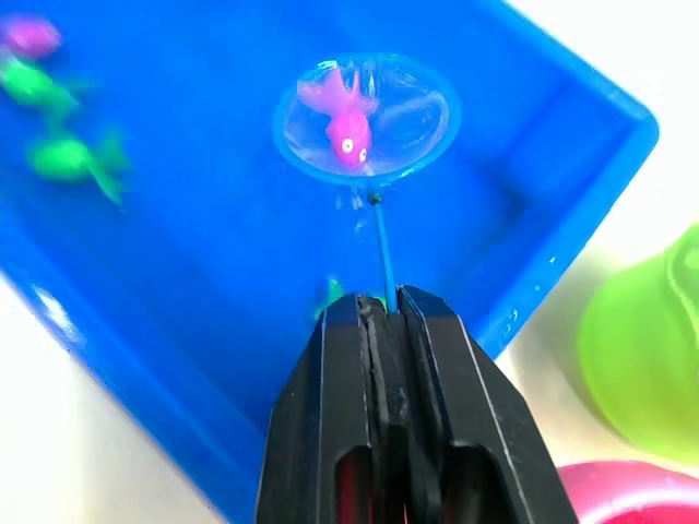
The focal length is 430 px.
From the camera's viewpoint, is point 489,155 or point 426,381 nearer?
point 426,381

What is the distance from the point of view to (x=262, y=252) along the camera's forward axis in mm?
190

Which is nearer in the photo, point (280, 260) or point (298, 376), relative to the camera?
point (298, 376)

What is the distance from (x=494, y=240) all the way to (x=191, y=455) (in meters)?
0.16

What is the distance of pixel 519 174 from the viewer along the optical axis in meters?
0.21

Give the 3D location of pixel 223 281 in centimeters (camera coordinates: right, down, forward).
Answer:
(-5.4, 1.0, 18.3)

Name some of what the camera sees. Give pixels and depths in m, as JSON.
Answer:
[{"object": "pink fish", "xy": [344, 120], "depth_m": 0.173}]

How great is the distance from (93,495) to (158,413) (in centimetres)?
9.4

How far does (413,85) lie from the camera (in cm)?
17.3

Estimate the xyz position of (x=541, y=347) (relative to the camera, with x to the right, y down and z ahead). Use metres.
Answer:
(0.088, 0.041, 0.196)

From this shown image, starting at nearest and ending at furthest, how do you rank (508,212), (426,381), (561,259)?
(426,381)
(561,259)
(508,212)

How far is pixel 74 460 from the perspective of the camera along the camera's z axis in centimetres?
16.1

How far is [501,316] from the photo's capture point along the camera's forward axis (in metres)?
0.14

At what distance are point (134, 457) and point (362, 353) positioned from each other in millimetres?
142

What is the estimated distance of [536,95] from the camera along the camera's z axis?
18.8cm

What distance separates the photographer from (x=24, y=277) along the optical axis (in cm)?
10.8

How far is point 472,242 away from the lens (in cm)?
20.3
